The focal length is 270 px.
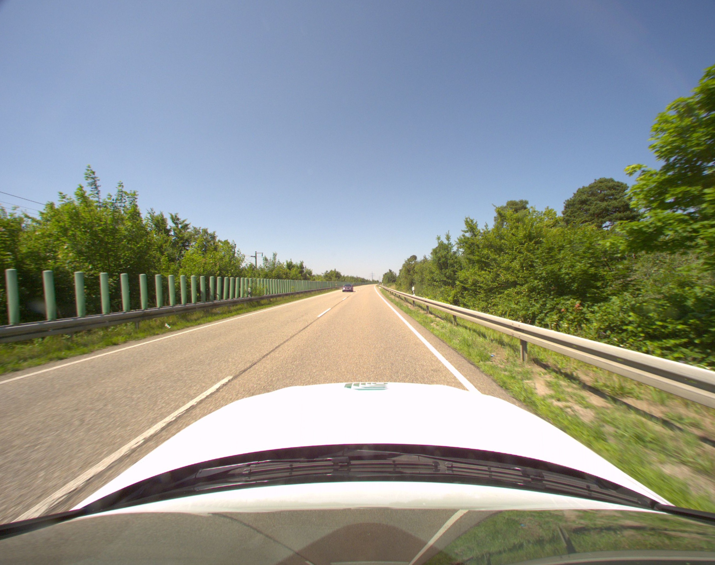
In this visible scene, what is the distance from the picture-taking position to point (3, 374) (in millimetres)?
4790

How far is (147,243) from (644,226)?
18711 millimetres

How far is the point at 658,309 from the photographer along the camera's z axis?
6.10 m

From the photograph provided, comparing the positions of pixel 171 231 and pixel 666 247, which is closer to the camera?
pixel 666 247

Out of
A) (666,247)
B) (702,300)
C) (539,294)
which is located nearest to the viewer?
(666,247)

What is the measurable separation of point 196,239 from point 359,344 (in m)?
21.2

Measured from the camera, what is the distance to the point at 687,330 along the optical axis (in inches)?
219

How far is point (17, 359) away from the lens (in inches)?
210

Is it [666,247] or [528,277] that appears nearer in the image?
[666,247]

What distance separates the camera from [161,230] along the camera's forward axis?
2214cm

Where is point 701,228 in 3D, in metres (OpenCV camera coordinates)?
(6.02, -0.92, 4.76)

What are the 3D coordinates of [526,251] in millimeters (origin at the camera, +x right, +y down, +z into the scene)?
(6460, -1136, 10526)

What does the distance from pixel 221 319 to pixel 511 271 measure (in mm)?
13130

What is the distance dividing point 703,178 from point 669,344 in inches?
135

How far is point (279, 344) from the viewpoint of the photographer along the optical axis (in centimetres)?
682

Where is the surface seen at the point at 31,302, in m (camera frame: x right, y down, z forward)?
(-10.33, 0.68, 8.34)

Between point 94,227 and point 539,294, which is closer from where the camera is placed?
point 539,294

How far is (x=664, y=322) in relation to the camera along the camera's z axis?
544 centimetres

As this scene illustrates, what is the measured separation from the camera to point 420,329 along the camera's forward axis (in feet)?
28.2

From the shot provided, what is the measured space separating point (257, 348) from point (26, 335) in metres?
4.79

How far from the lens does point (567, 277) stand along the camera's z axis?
366 inches

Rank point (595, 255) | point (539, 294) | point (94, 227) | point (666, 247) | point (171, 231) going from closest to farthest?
point (666, 247) → point (595, 255) → point (539, 294) → point (94, 227) → point (171, 231)

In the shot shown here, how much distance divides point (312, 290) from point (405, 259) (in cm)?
1950
